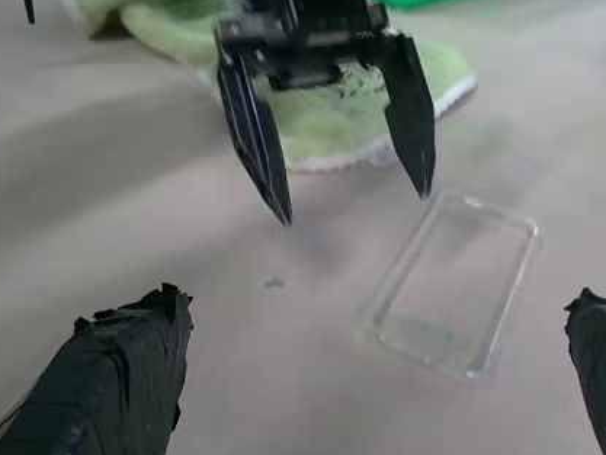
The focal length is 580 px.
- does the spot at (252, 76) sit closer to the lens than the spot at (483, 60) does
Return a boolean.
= true
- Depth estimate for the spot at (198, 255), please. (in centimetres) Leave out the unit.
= 28.1
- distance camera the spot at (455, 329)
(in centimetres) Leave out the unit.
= 25.7
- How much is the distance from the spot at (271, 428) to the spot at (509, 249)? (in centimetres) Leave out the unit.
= 16.2
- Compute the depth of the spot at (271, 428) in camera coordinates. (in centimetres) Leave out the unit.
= 21.4
